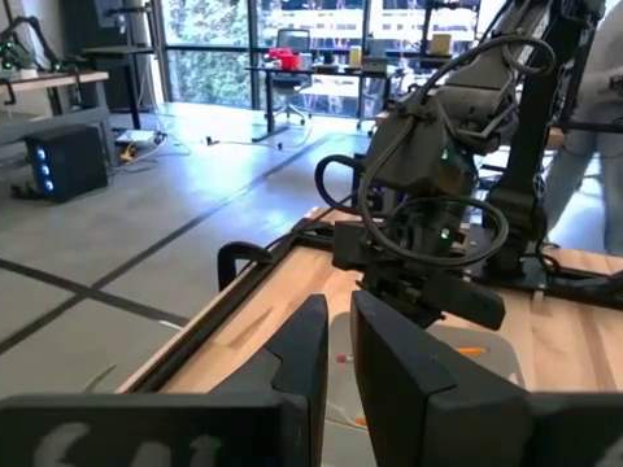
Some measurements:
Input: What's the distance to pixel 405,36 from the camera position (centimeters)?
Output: Around 407.8 centimeters.
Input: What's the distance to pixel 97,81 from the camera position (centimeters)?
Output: Around 328.6 centimeters.
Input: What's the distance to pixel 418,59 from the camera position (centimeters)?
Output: Around 353.1 centimeters.
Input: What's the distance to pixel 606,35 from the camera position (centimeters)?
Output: Around 168.0 centimeters.
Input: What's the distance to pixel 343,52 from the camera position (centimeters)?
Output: Around 434.8 centimeters.
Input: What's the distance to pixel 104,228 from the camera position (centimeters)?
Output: Around 267.2 centimeters.
